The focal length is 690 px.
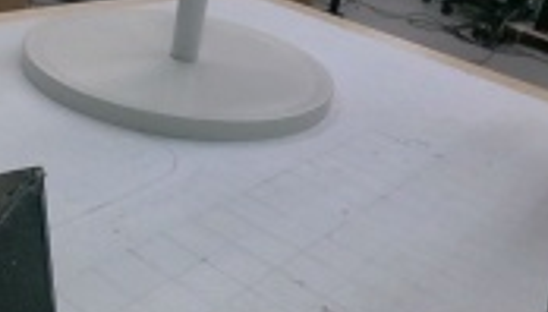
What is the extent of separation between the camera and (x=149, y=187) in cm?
32.6

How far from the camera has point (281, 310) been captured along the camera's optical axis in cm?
26.4

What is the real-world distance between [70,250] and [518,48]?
3.38m

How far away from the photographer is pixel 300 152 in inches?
15.45

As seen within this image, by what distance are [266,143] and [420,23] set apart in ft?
10.21

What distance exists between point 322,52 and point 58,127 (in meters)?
0.27

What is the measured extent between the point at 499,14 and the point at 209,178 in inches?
135.66

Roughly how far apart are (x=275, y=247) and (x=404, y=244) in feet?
0.21

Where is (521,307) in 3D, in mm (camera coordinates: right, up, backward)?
(106, -65, -299)

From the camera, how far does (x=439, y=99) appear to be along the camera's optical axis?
52.8 cm

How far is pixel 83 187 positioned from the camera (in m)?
0.32

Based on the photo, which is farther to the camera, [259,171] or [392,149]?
[392,149]

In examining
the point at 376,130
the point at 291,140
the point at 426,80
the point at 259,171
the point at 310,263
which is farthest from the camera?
the point at 426,80

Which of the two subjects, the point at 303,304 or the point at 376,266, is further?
the point at 376,266

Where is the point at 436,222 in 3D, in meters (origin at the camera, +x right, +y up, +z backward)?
(0.082, -0.034, -0.351)

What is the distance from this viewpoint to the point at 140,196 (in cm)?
31.7

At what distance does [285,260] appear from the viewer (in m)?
0.29

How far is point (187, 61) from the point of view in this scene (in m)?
0.46

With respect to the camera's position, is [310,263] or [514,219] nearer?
[310,263]

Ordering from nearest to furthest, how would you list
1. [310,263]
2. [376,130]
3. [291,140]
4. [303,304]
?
[303,304] < [310,263] < [291,140] < [376,130]

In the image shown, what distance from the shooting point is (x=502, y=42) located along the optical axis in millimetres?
3397

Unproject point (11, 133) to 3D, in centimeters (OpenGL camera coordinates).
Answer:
(-13.6, 1.1, -34.6)

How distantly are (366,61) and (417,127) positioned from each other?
12.7 centimetres
